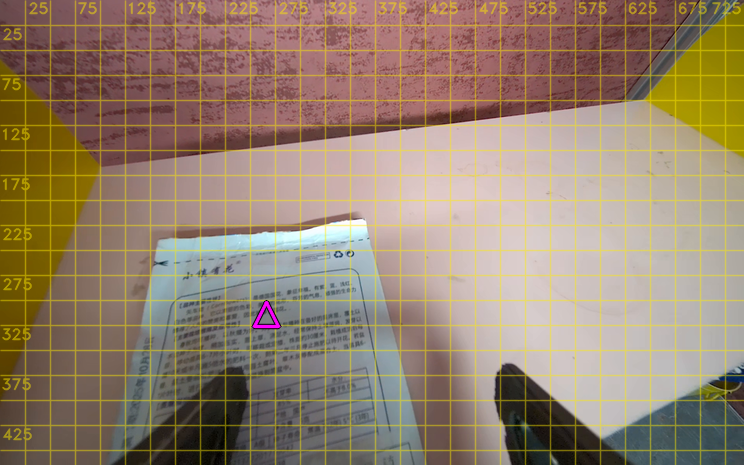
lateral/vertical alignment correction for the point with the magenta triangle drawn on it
4.5 centimetres to the left and 0.6 centimetres up
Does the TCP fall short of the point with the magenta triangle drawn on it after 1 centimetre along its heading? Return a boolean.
true
